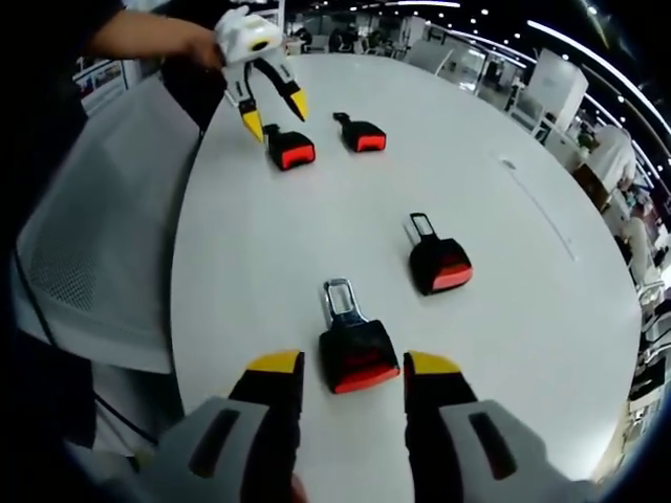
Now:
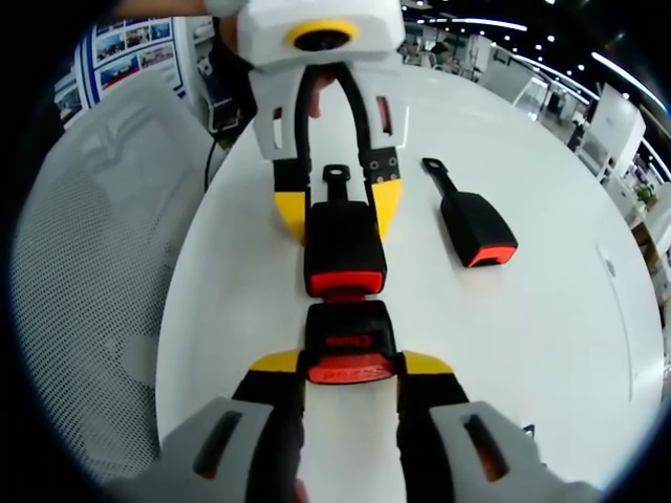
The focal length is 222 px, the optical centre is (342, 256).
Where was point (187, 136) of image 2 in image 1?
[179, 119]
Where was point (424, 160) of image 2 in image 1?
[333, 113]
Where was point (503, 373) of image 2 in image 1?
[391, 191]
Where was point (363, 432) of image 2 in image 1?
[308, 216]
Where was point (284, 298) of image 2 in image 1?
[259, 175]
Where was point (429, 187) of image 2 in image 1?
[336, 125]
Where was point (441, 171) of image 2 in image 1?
[344, 116]
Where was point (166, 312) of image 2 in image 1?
[184, 203]
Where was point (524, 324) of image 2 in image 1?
[404, 173]
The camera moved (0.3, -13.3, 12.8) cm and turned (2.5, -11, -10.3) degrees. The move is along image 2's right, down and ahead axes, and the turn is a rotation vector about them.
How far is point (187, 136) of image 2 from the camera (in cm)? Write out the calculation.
Same point in image 1: (179, 119)
Lens distortion: too large to triangulate
Depth ≈ 20.2 cm
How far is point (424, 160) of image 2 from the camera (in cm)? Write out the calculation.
Same point in image 1: (333, 113)
Lens distortion: too large to triangulate
Depth ≈ 23.5 cm
